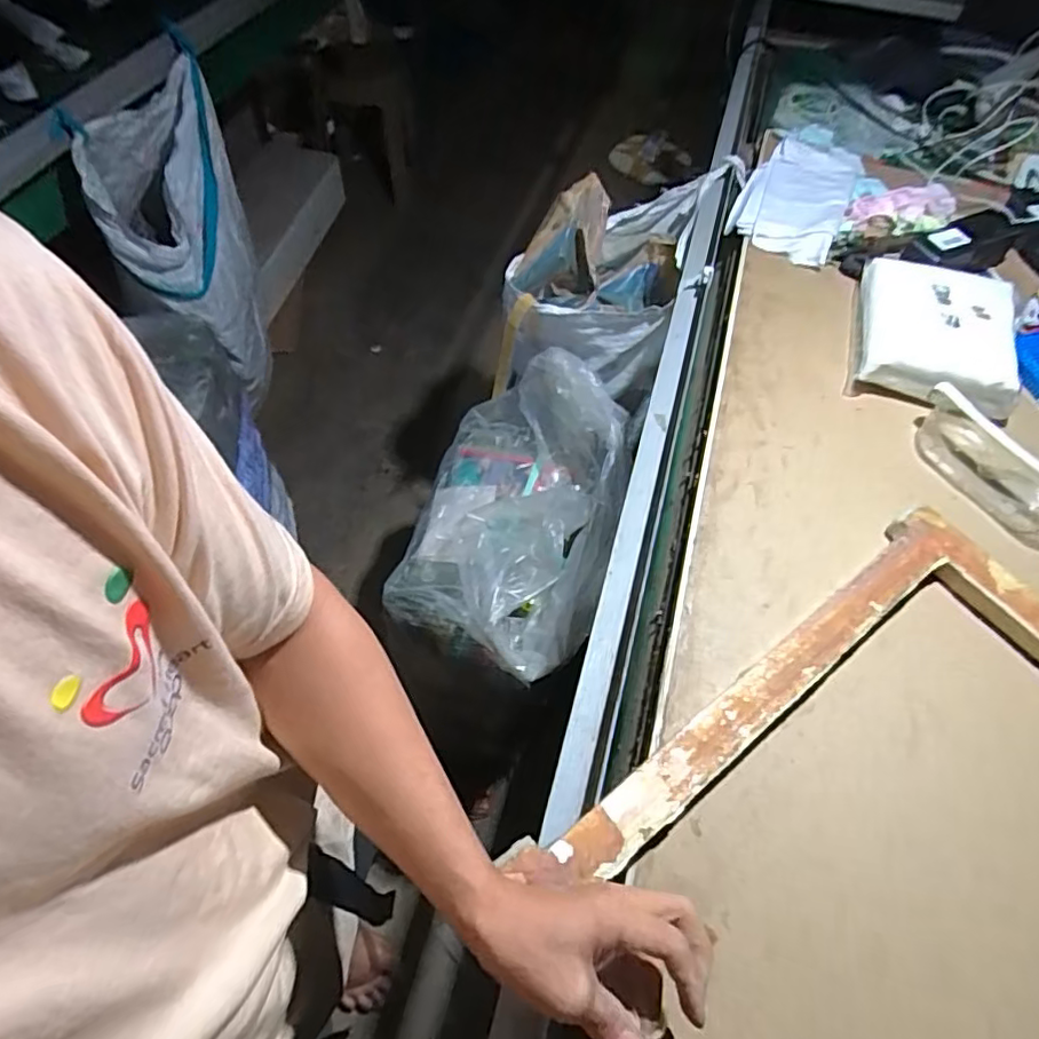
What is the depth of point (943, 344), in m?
0.746
